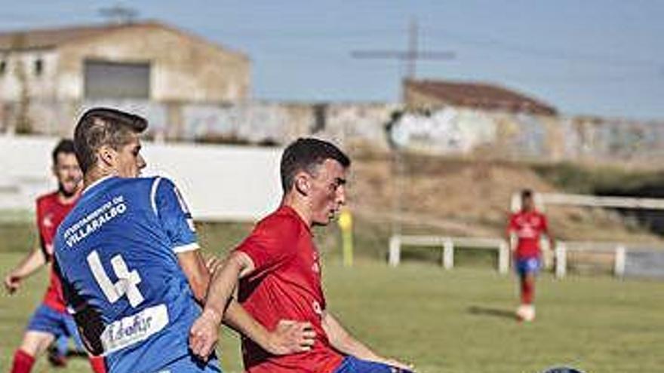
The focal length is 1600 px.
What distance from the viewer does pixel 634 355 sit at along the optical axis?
17.8 metres

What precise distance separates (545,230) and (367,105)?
135 ft

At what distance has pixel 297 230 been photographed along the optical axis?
6.73m

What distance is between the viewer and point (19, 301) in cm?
2423

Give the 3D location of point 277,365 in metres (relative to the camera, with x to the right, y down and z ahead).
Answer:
(-0.23, 0.75, 6.72)

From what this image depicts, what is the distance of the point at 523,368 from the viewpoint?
16.0 metres

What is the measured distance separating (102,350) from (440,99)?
7342 centimetres

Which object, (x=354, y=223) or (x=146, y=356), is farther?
(x=354, y=223)

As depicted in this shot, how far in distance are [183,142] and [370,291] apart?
1424 inches

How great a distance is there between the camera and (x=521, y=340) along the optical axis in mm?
19562

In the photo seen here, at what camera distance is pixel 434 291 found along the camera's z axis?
97.7 ft

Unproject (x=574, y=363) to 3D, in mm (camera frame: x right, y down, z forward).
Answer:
(2545, 1860, 16812)

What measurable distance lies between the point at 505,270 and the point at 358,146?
2528 cm

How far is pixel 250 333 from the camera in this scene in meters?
6.30

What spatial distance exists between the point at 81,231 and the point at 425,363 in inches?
402

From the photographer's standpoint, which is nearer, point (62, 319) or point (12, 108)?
point (62, 319)

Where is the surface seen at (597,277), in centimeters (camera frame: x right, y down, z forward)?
(620, 213, 3747)

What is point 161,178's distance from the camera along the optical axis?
623 cm

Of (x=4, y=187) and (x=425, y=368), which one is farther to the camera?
(x=4, y=187)

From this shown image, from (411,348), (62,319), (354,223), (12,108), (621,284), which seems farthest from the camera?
(12,108)

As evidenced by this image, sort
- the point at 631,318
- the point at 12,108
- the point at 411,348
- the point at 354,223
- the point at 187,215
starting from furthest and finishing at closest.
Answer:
the point at 12,108 → the point at 354,223 → the point at 631,318 → the point at 411,348 → the point at 187,215

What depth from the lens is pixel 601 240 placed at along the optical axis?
49.3 metres

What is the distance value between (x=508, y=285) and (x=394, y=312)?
9086 mm
